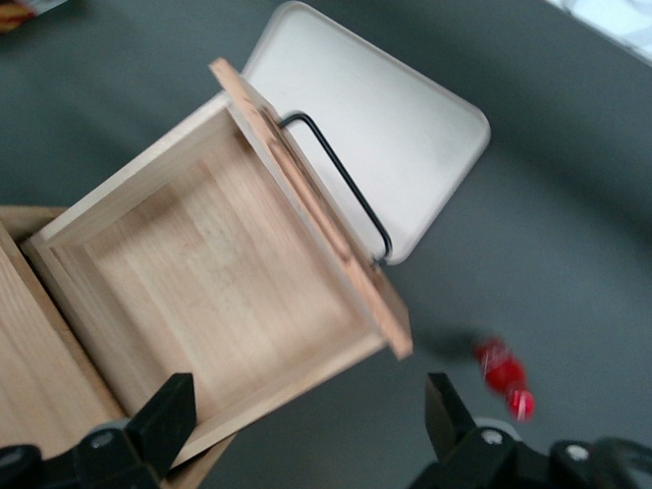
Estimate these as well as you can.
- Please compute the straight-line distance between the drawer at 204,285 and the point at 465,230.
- Approx. 15.4 in
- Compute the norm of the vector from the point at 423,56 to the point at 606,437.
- Approx. 25.4 in
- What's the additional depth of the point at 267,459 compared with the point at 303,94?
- Approx. 3.7 in
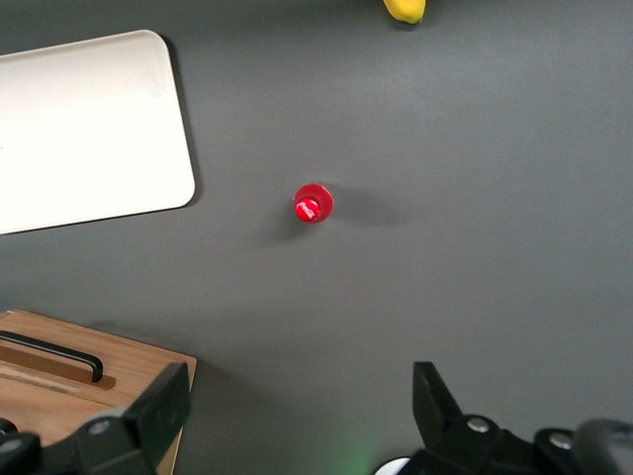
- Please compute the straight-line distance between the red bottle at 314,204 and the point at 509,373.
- Approx. 18.7 in
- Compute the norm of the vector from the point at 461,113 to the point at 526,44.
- Approx. 5.2 in
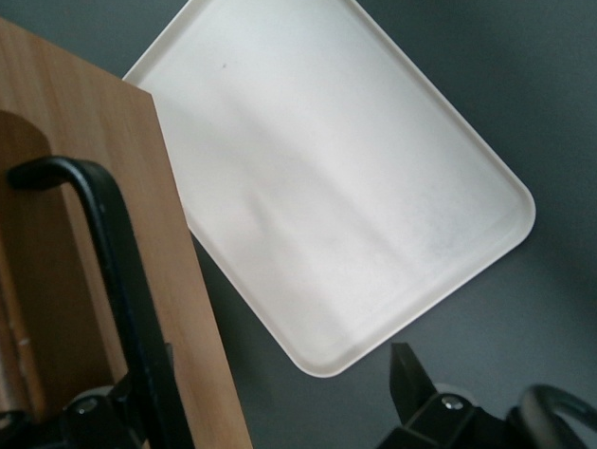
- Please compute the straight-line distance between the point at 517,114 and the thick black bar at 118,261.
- Approx. 12.6 in
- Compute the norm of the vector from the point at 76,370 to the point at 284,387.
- Approx. 11.3 in
